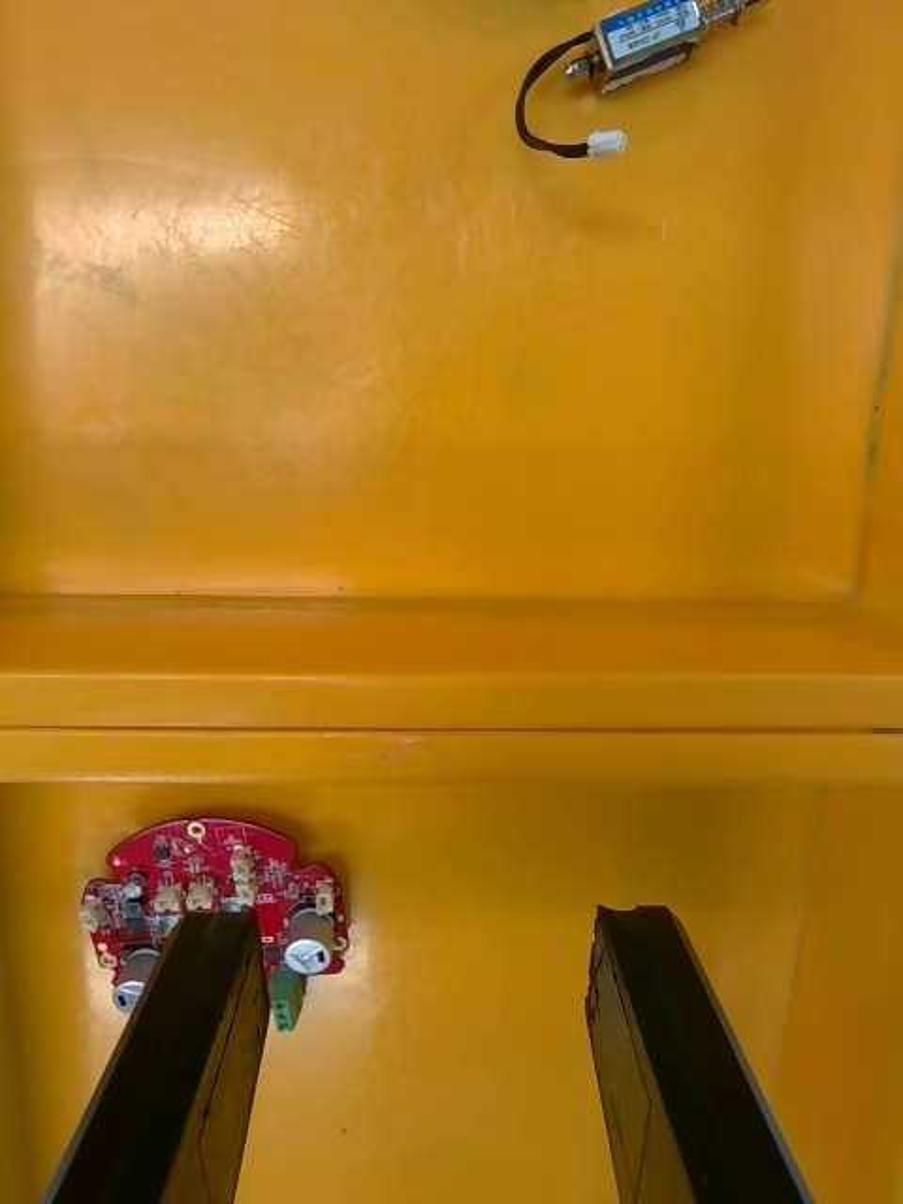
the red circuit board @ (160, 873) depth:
9.9 inches
